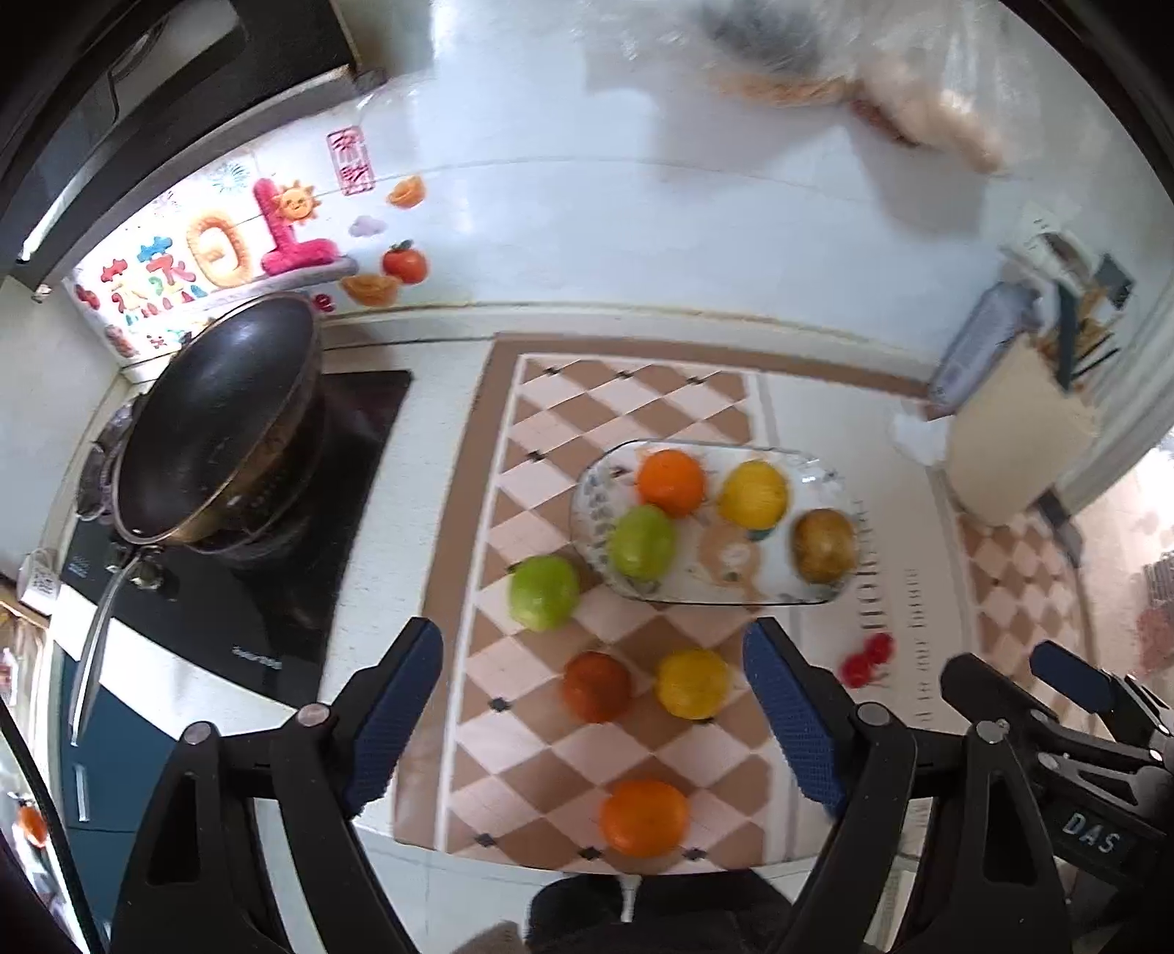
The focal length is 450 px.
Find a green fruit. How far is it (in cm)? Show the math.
Location: (544, 584)
Opposite edges: (543, 555), (543, 630)
Size in pixels = 630 − 555 = 75 px
True size ≈ 5.7 cm
Depth = focal length × true size ÷ size in pixels = 450 × 5.7 ÷ 75 = 34.2 cm
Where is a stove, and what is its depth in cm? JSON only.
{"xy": [250, 610], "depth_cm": 35.8}
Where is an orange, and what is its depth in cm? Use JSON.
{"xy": [646, 816], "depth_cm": 25.2}
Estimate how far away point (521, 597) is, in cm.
33.4
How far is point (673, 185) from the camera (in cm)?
35.5
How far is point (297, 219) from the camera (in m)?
0.368
